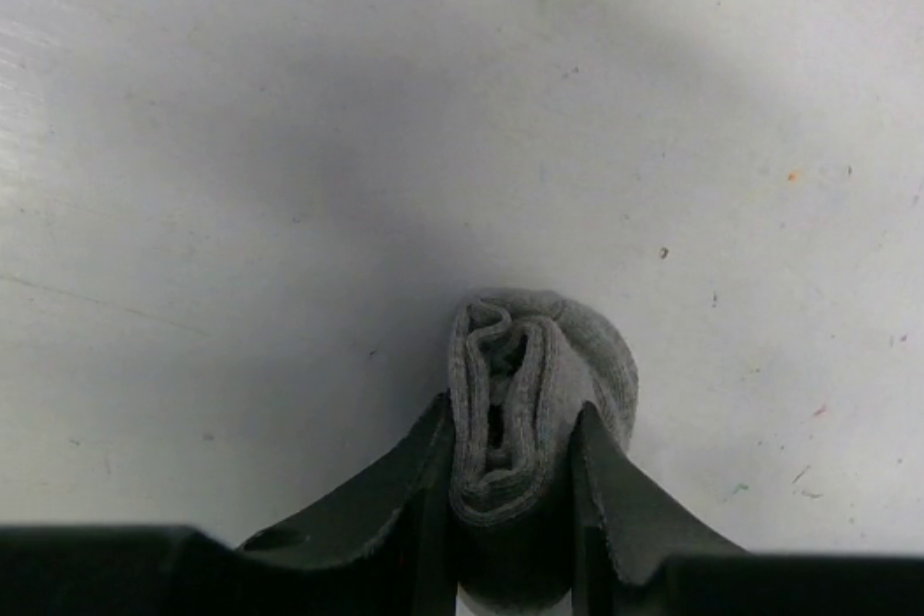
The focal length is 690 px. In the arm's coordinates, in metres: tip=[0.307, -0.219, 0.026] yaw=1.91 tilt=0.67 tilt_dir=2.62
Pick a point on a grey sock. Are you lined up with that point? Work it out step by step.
Grey sock: pixel (535, 355)
Spot straight below the gripper: (487, 378)
Offset right in the picture ≈ 0.003 m
Offset up in the picture ≈ 0.014 m
Picture right, in the arm's axes = (cos(yaw), sin(yaw)) = (cos(1.91), sin(1.91)) = (-0.333, 0.943)
Picture up, in the arm's axes = (-sin(yaw), cos(yaw)) = (-0.943, -0.333)
Move = offset right × picture right + offset up × picture up = 0.003 × (-0.333, 0.943) + 0.014 × (-0.943, -0.333) = (-0.014, -0.002) m
Goal = tip + move = (0.307, -0.219) + (-0.014, -0.002) = (0.293, -0.221) m
Length of the move = √((-0.014)² + (-0.002)²) = 0.014 m
Lined up (within 0.02 m)? 0.014 < 0.02, so yes
